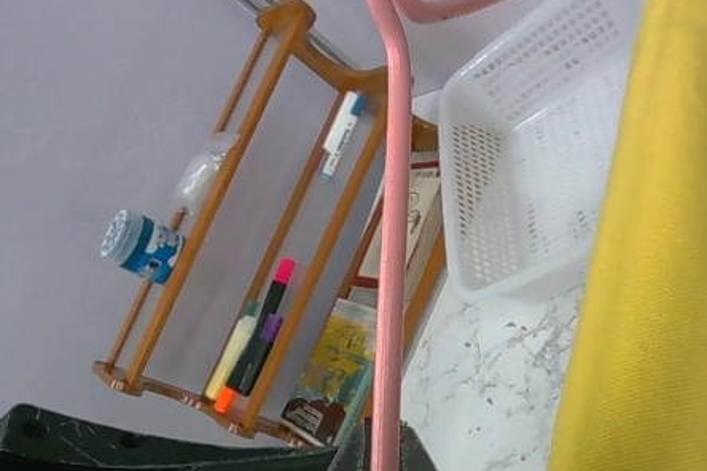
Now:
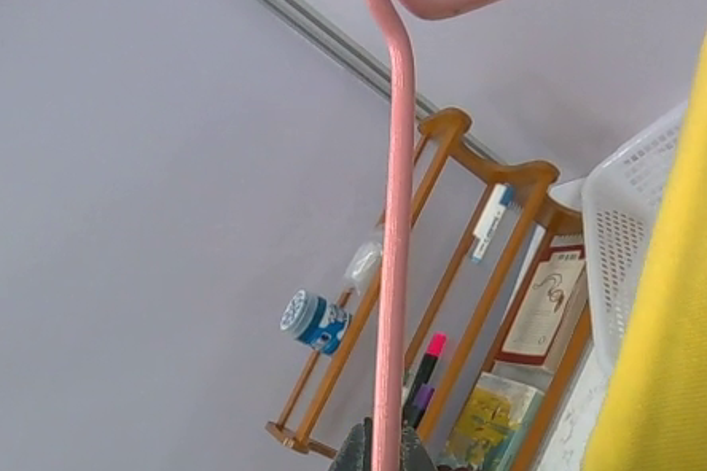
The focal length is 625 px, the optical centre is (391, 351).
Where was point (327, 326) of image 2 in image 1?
[155, 252]
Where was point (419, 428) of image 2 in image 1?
[268, 362]
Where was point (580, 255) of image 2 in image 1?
[436, 173]
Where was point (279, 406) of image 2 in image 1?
[108, 345]
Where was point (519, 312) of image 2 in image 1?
[376, 234]
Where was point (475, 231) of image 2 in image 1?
[325, 144]
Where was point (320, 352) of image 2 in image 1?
[152, 281]
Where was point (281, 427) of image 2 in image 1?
[110, 366]
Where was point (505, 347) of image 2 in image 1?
[361, 272]
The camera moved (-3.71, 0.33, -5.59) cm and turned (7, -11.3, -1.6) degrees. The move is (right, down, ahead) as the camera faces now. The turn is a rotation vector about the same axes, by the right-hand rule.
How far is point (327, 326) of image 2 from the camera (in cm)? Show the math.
Same point in image 1: (155, 252)
Lens distortion: small
With the camera's turn undone = (155, 252) rotated by (-7, 11.3, 1.6) degrees = (291, 328)
Shift in x = 291 - 327 = -36 px
Pixels from centre = 291 - 391 = -100 px
Depth = (focal length * move right - pixels from centre * move ahead) / shift = (625 * (-3.71) - (-100) * (-5.59)) / (-36) = (-2318.75 - 559) / (-36) = -2877.75 / (-36) = 79.9 cm
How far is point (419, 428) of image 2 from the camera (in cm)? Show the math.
Same point in image 1: (268, 362)
Lens distortion: small
With the camera's turn undone = (268, 362) rotated by (-7, 11.3, 1.6) degrees = (391, 437)
Shift in x = 391 - 419 = -28 px
Pixels from centre = 391 - 391 = 0 px
Depth = (focal length * move right - pixels from centre * move ahead) / shift = (625 * (-3.71) - 0 * (-5.59)) / (-28) = (-2318.75 - 0) / (-28) = -2318.75 / (-28) = 82.8 cm
